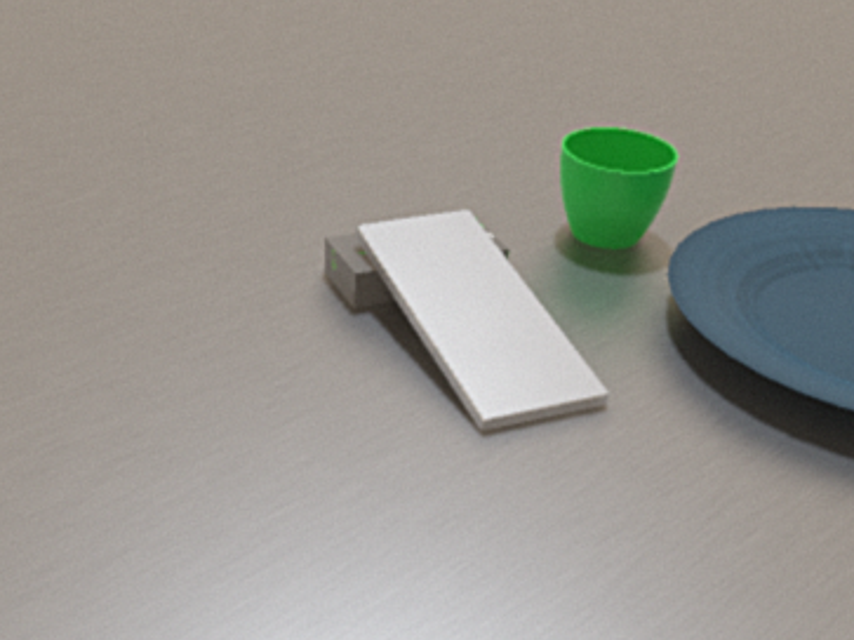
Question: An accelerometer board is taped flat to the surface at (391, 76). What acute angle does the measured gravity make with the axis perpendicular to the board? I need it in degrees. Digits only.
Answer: 0

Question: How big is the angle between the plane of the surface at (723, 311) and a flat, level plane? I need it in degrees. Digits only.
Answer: 14

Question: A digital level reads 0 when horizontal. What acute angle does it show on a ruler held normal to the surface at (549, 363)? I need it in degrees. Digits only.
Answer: 80

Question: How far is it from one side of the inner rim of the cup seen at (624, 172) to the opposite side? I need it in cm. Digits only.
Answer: 4.5

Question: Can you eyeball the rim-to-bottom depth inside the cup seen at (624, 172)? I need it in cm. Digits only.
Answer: 3.3

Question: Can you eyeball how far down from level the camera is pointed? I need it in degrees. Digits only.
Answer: 30

